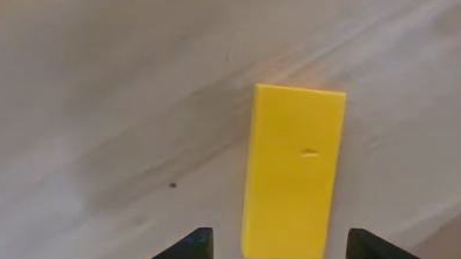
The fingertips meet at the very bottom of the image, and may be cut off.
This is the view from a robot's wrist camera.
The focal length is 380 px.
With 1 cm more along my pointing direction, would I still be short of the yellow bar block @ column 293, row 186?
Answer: yes
